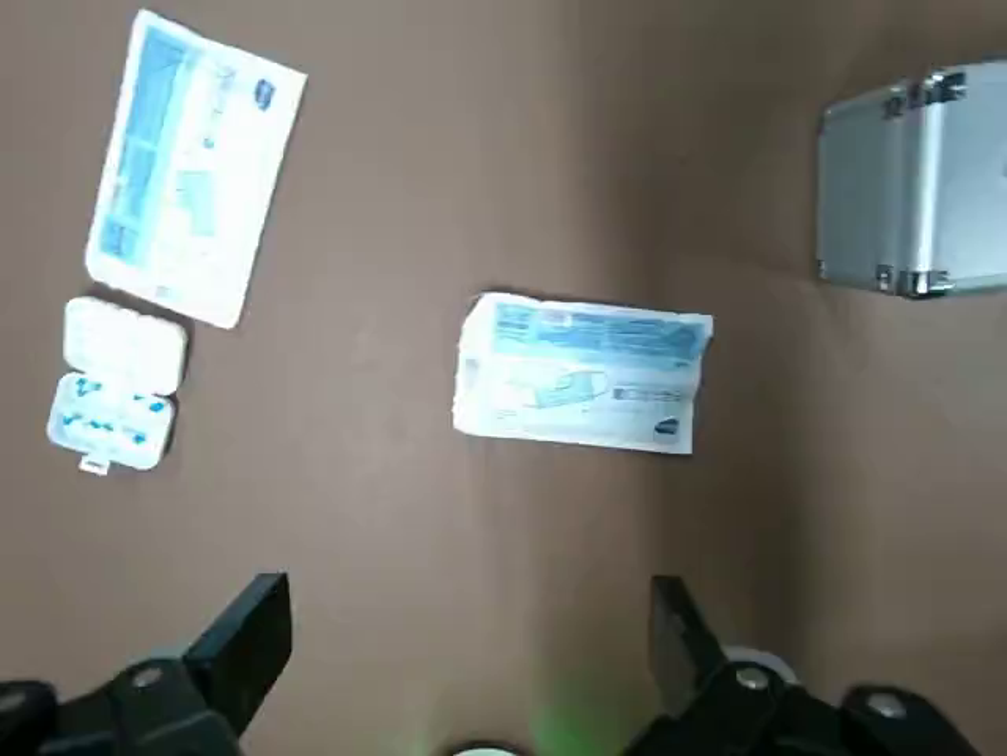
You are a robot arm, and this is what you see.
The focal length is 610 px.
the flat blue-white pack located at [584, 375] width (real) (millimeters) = 140
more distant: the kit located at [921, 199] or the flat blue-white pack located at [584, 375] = flat blue-white pack
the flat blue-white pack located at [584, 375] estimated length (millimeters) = 245
